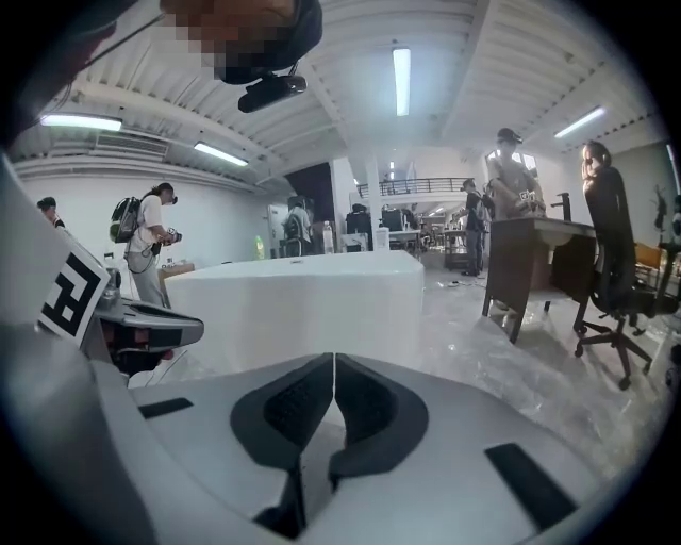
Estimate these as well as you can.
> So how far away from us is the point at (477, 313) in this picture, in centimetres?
About 108.8 cm.
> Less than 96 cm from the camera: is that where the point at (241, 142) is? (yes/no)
No.
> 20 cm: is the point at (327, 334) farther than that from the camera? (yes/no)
Yes.
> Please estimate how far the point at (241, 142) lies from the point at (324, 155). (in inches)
I'd say 67.4 in.
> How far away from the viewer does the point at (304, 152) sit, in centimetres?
Somewhere near 308.7 cm.
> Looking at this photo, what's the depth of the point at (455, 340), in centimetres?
That's 84.0 cm.
